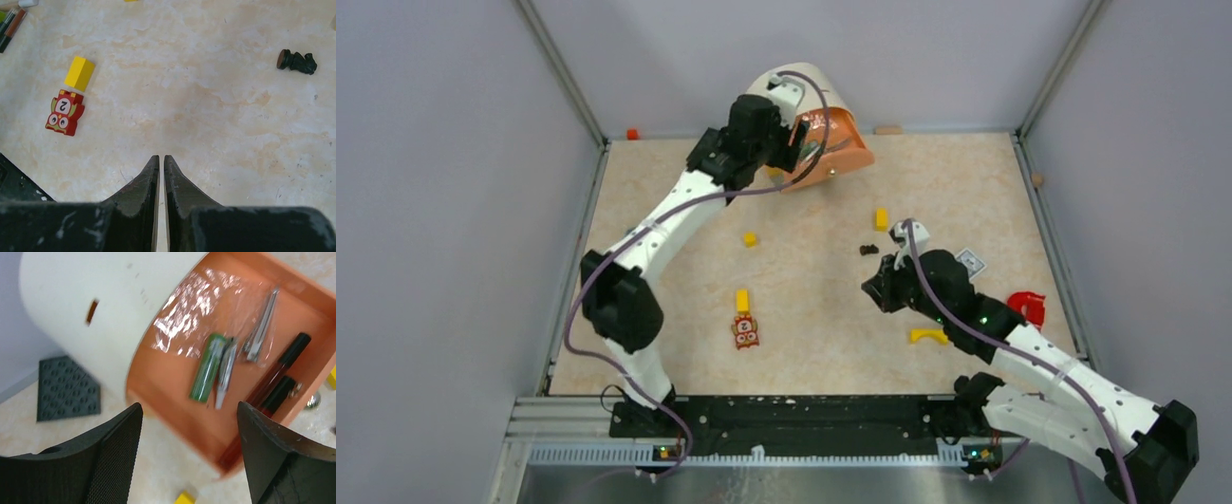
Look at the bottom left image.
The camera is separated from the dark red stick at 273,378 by 205 millimetres.
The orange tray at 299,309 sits 217 millimetres from the camera.
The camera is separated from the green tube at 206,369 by 210 millimetres.
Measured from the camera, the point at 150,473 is 393 millimetres away.
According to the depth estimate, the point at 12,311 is 372 millimetres from the camera.
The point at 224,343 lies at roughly 211 millimetres from the camera.
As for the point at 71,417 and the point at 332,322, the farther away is the point at 71,417.
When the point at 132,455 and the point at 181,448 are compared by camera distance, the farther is the point at 181,448.
